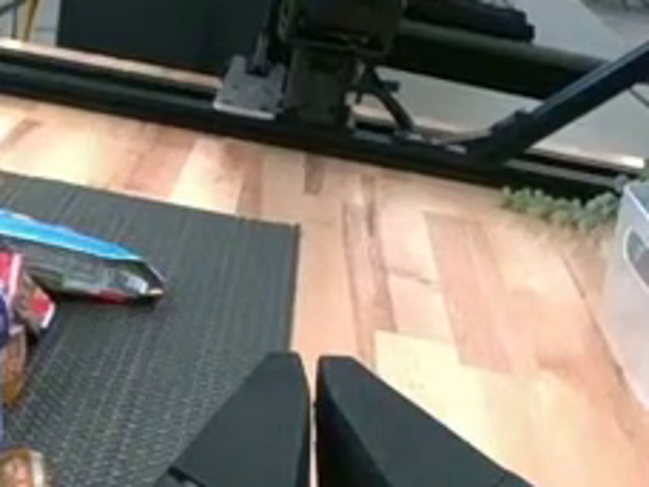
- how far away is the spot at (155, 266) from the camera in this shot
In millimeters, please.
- Around 594 mm.
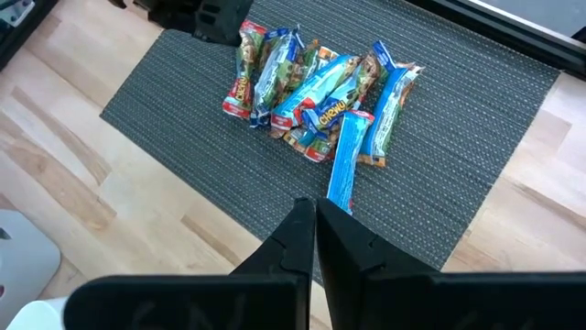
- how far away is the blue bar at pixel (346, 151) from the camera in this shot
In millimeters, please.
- Around 326 mm.
